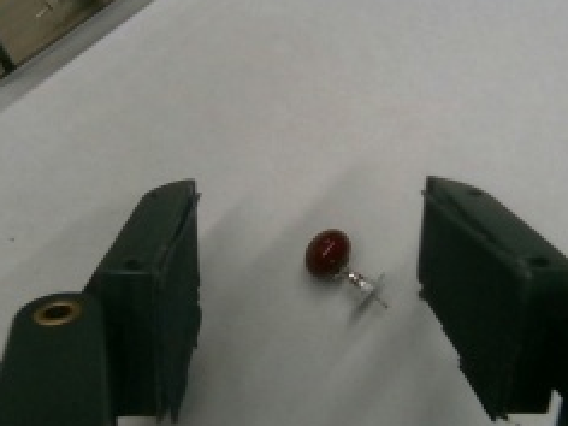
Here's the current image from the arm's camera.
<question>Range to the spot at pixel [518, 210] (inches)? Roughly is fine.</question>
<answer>5 in</answer>
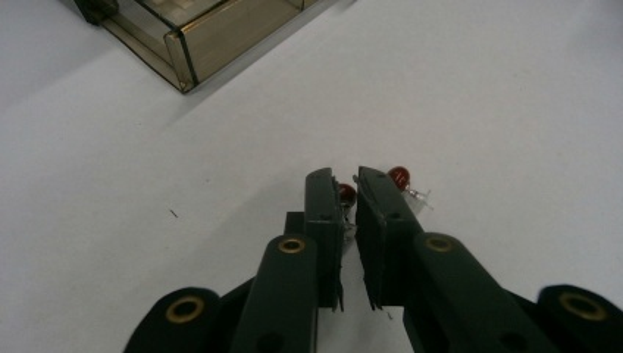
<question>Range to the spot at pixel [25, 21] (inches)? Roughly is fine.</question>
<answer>6 in</answer>
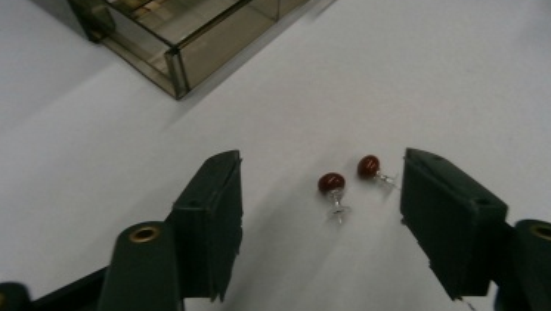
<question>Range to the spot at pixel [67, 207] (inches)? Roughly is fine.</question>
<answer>5 in</answer>
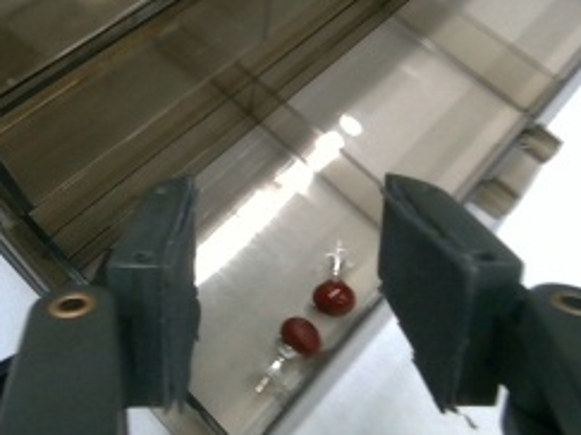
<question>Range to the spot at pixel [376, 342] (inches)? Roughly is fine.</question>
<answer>6 in</answer>
